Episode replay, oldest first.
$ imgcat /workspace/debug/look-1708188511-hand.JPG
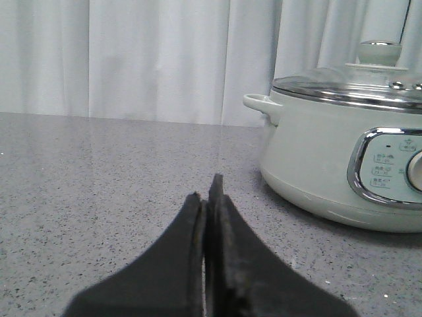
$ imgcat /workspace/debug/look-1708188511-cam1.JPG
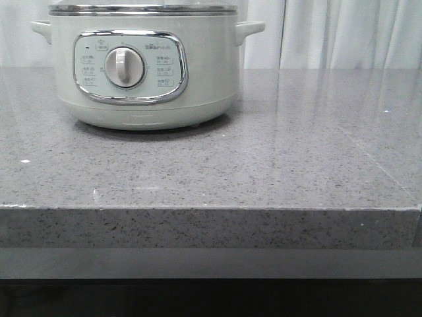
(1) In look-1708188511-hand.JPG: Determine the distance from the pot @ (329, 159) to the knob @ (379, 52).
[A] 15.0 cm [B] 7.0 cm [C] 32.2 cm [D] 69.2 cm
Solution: [A]
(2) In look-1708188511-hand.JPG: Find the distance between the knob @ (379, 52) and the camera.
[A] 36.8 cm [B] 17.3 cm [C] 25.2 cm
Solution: [A]
